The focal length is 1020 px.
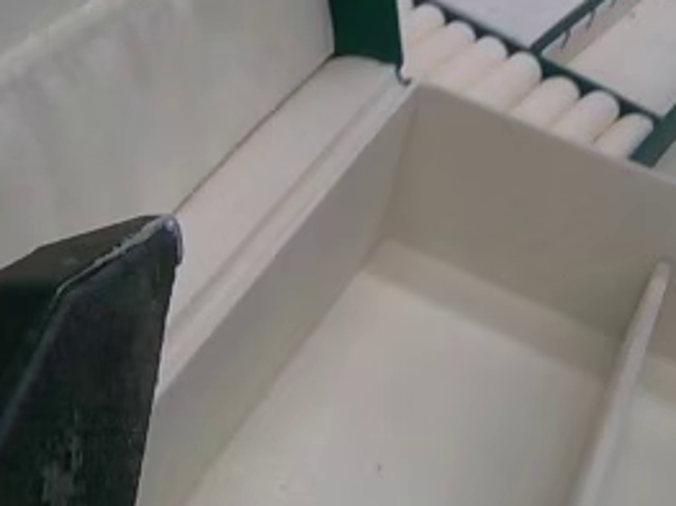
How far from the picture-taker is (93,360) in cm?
8.2

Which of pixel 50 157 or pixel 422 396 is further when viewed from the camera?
pixel 422 396

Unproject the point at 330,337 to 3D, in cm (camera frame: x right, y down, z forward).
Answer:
(-0.2, 2.1, 26.1)

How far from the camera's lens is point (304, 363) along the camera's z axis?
0.25m

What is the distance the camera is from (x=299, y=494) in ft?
0.74

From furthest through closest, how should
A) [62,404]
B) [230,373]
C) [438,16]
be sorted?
1. [438,16]
2. [230,373]
3. [62,404]

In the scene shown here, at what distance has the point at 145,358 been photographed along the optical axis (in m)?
0.10

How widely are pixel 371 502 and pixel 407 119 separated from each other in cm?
9.6

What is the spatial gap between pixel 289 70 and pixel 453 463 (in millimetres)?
101

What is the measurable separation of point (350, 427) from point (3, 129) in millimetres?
112

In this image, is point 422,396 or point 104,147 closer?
point 104,147

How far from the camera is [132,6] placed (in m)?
0.19

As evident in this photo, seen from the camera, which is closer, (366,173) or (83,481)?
(83,481)

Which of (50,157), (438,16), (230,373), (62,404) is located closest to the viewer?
(62,404)

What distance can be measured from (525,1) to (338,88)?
0.15 m

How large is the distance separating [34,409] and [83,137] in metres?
0.12

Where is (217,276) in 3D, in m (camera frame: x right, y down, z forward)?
(-0.024, 0.004, 0.207)

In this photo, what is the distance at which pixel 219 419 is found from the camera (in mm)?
219

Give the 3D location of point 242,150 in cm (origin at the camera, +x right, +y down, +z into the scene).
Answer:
(-2.2, -2.4, 23.3)

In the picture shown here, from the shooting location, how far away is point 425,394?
254 millimetres

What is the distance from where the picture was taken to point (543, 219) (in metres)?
0.26

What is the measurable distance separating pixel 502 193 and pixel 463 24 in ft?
0.39

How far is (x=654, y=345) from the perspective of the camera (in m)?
0.27
